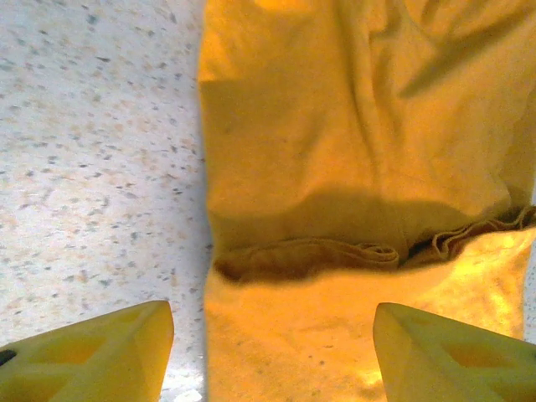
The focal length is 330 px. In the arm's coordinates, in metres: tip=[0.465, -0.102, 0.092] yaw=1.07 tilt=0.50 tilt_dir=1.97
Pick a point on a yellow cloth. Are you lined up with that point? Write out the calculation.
Yellow cloth: at (369, 125)
Where the gripper would land: (232, 266)
Error right in the picture ~ 0.072 m
Error up in the picture ~ 0.066 m
Picture right, in the arm's axes = (cos(yaw), sin(yaw)) = (cos(1.07), sin(1.07)) = (0.480, 0.877)
Picture up, in the arm's axes = (-sin(yaw), cos(yaw)) = (-0.877, 0.480)
Move = error right * picture right + error up * picture up = 0.072 * (0.480, 0.877) + 0.066 * (-0.877, 0.480) = (-0.023, 0.095) m
New position = tip + move = (0.465, -0.102) + (-0.023, 0.095) = (0.442, -0.007) m
Length of the move = sqrt((-0.023)**2 + 0.095**2) = 0.098 m
Lined up (within 0.02 m)? 0.098 >= 0.02, so no
